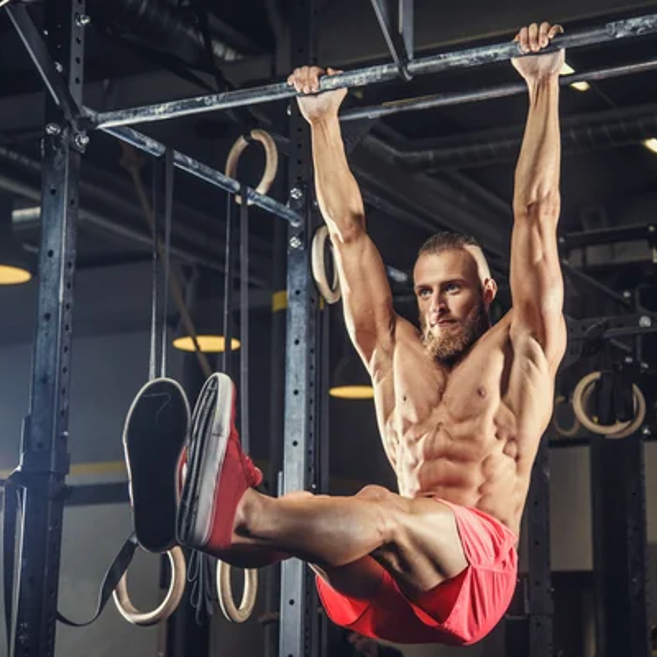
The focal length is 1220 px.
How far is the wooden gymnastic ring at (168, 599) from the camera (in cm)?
362.1
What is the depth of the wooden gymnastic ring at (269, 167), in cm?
428.5
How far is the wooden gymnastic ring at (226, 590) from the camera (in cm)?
383.6
